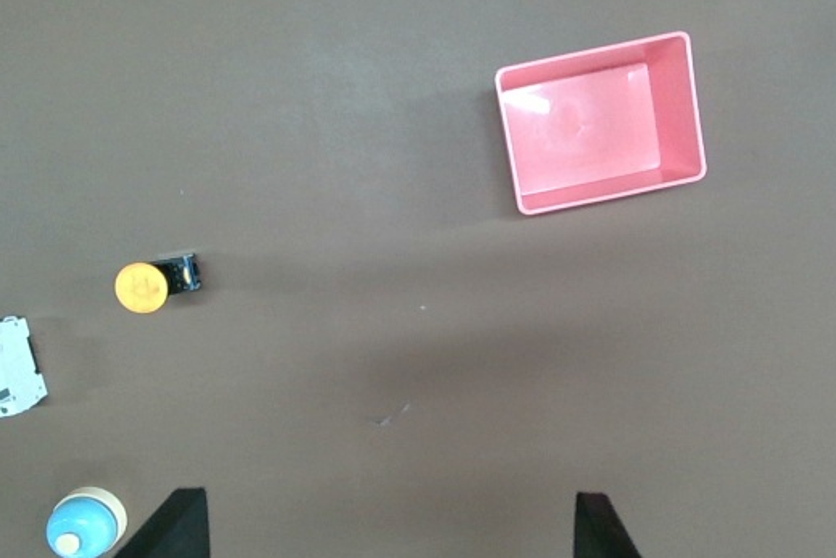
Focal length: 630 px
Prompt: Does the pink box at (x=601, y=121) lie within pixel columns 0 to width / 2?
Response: no

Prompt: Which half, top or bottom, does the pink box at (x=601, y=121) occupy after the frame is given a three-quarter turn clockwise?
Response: top

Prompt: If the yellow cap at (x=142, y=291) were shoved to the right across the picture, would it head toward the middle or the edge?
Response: the middle

